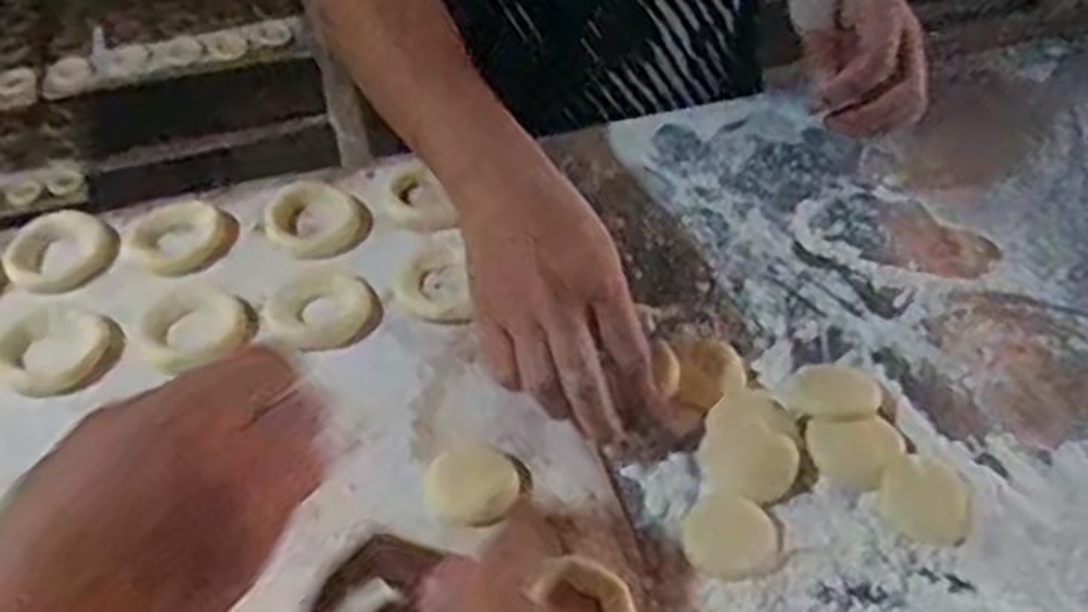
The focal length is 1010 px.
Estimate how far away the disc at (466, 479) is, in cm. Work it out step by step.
Edge pixels: (423, 484), (521, 484)
Physical span ≈ 5.1 cm
Span in the image = 521 - 423 = 98 px
Distance from the camera = focal length * physical span / span in the image = 1010 * 5.1 / 98 = 52.6 cm
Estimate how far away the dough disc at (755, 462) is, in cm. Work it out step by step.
Edge pixels: (698, 458), (800, 458)
Physical span ≈ 5.4 cm
Span in the image = 800 - 698 = 102 px
Distance from the camera = focal length * physical span / span in the image = 1010 * 5.4 / 102 = 53.5 cm
